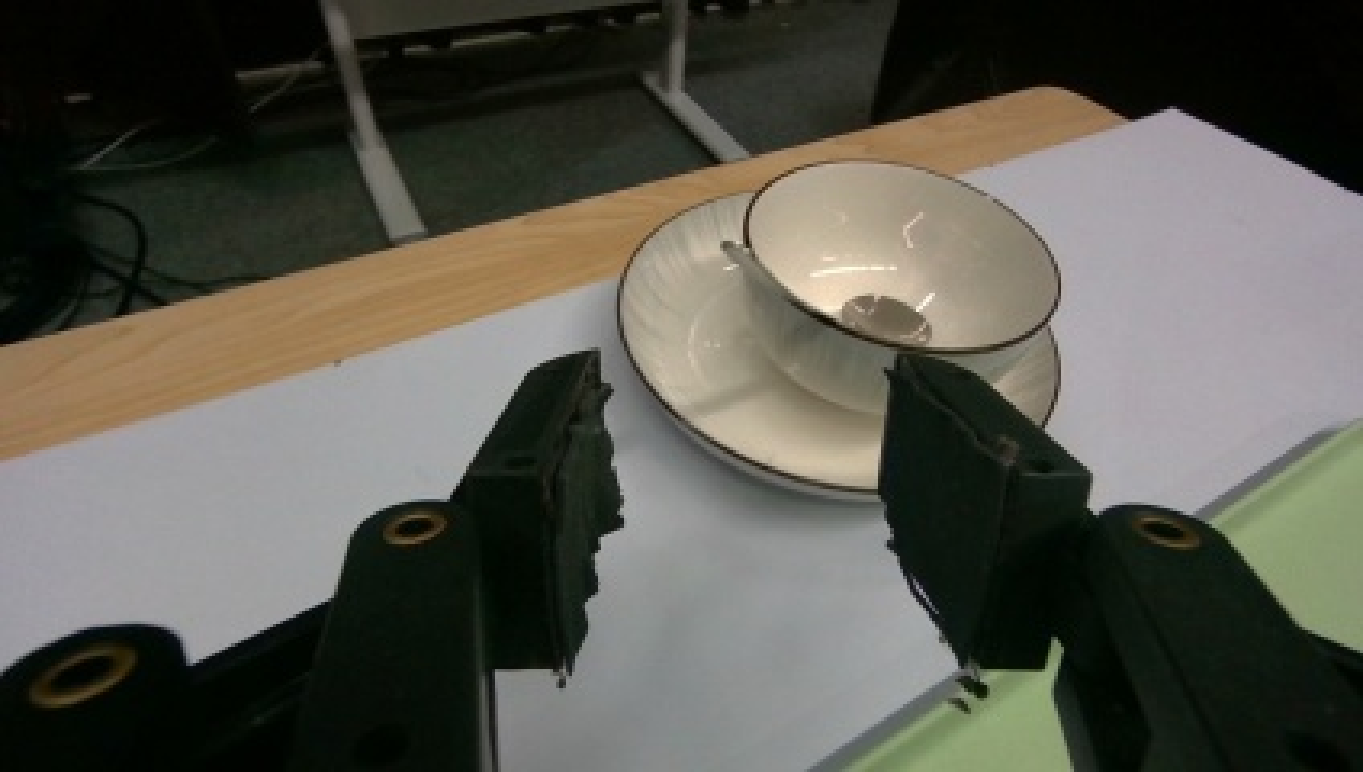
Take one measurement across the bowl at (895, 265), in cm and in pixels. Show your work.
Actual size ≈ 11.2 cm
Opposite edges: (744, 286), (1059, 286)
Apparent size = 1059 − 744 = 315 px
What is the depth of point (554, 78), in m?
1.90
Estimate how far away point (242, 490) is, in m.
0.25
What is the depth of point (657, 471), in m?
0.27
